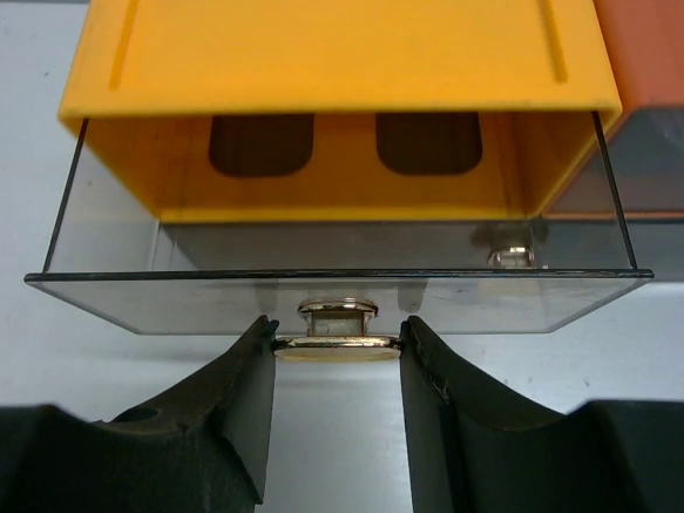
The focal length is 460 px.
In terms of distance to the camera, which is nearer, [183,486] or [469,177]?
[183,486]

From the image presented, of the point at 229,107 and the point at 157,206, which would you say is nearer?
the point at 229,107

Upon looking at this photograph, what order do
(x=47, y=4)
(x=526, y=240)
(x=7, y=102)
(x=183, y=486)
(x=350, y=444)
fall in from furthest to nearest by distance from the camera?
(x=47, y=4) → (x=7, y=102) → (x=350, y=444) → (x=526, y=240) → (x=183, y=486)

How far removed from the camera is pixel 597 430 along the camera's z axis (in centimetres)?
3.9

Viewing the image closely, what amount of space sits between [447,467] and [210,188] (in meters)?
0.154

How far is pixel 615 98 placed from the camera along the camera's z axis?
0.128 metres

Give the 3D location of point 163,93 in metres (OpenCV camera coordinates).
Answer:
(-0.050, -0.046, 0.130)

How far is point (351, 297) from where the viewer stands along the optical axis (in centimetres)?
13.4

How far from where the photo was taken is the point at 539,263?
22.9 cm

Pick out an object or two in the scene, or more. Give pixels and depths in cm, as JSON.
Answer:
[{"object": "yellow box", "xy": [337, 41], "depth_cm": 13.8}]

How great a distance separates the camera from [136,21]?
14.2 cm

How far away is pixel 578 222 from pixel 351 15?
0.408 feet

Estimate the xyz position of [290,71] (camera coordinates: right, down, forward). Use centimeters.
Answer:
(-1.5, -5.4, 13.3)

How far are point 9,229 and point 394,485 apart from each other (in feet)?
0.903

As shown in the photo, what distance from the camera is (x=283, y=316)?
155 millimetres

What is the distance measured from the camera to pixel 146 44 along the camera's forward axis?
5.44 inches

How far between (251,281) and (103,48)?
82 mm

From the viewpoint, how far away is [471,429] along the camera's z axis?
2.64 inches
